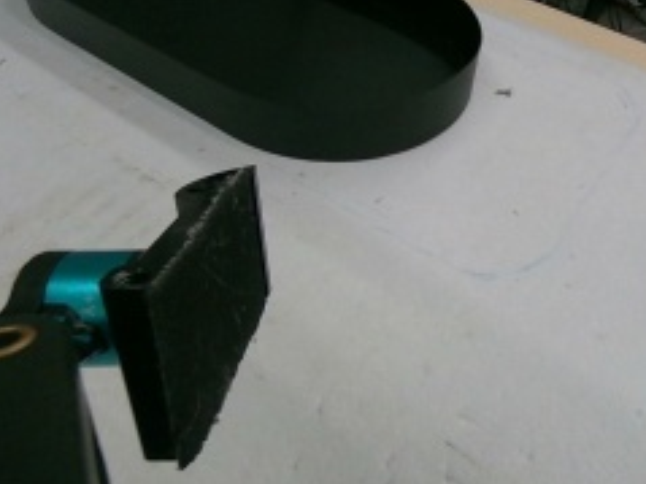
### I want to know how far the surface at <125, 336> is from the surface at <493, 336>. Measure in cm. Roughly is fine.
About 16 centimeters.

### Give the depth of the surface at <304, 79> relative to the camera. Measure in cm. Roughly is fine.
About 32 centimeters.

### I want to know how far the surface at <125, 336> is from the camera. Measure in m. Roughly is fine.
About 0.08 meters.

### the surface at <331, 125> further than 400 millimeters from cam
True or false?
False.

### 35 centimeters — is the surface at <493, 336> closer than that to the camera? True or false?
True.

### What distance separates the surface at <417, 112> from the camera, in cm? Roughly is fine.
About 26 centimeters.

